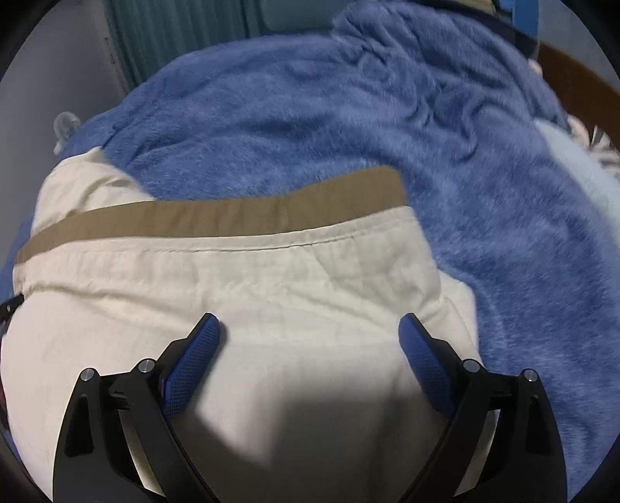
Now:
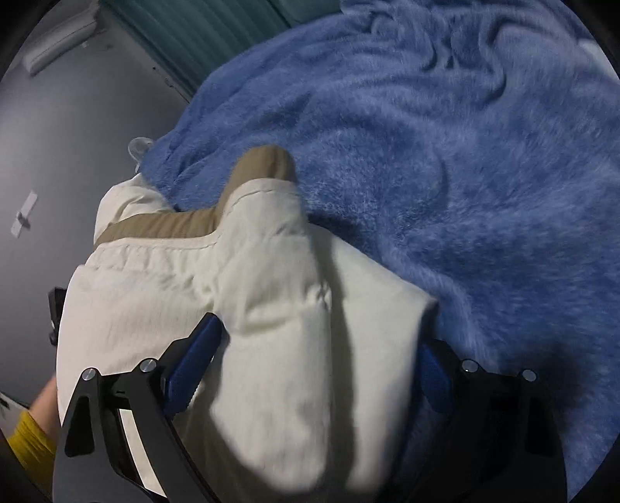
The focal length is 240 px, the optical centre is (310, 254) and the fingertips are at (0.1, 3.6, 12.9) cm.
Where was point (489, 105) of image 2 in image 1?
[463, 164]
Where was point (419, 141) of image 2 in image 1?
[437, 187]
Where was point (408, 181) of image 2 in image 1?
[436, 215]
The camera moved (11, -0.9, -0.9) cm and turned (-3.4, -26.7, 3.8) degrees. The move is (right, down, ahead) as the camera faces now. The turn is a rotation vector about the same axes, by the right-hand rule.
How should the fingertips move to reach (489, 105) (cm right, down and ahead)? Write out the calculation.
Same point in image 1: (463, 164)
Lens distortion: significant, but it mostly cancels in the depth
With the camera's turn undone = (463, 164) rotated by (3.4, 26.7, -3.8) degrees = (712, 59)
Disparity in x = 712 − 489 = 223 px
Pixels from centre = 712 − 310 = 402 px
Depth = (focal length × move right − pixels from centre × move ahead) / disparity = (240 × 11 − 402 × (-0.9)) / 223 = (2640 − (-361.8)) / 223 = 3001.8 / 223 = 13.5 cm
Right of the camera ≈ 15.8 cm
Down from the camera ≈ -13.3 cm
From the fingertips = (right, down, depth) − fingertips = (15.8, -13.3, 13.5) − (0.1, 3.6, 12.9) = (15.7, -16.9, 0.6) cm
Between the fingers? no
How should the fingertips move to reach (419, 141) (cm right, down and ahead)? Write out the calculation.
Same point in image 1: (437, 187)
Lens distortion: significant, but it mostly cancels in the depth
With the camera's turn undone = (437, 187) rotated by (3.4, 26.7, -3.8) degrees = (646, 113)
Disparity in x = 646 − 419 = 227 px
Pixels from centre = 646 − 310 = 336 px
Depth = (focal length × move right − pixels from centre × move ahead) / disparity = (240 × 11 − 336 × (-0.9)) / 227 = (2640 − (-302.4)) / 227 = 2942.4 / 227 = 13.0 cm
Right of the camera ≈ 7.0 cm
Down from the camera ≈ -7.3 cm
From the fingertips = (right, down, depth) − fingertips = (7.0, -7.3, 13.0) − (0.1, 3.6, 12.9) = (6.9, -10.9, 0.1) cm
Between the fingers? no
